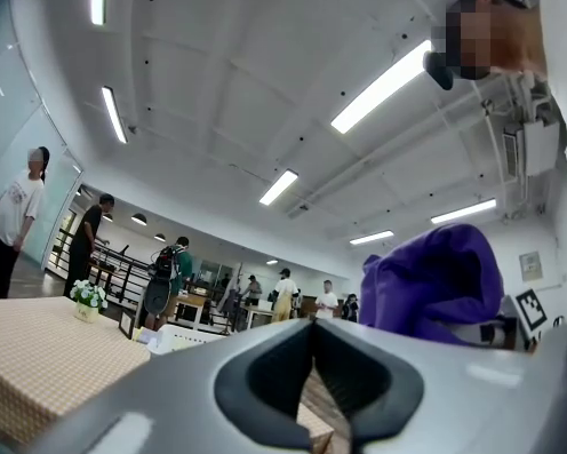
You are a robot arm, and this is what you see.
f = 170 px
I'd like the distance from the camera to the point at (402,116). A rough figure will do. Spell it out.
One hundred eighty-three centimetres

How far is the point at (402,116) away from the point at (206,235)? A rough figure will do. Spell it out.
Four hundred forty-four centimetres

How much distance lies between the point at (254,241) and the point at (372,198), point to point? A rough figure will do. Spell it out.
Two hundred ninety-seven centimetres

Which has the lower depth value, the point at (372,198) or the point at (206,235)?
The point at (372,198)

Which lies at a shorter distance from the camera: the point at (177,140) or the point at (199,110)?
The point at (199,110)

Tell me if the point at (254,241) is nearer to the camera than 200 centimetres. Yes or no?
No

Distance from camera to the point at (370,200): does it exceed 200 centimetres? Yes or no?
Yes

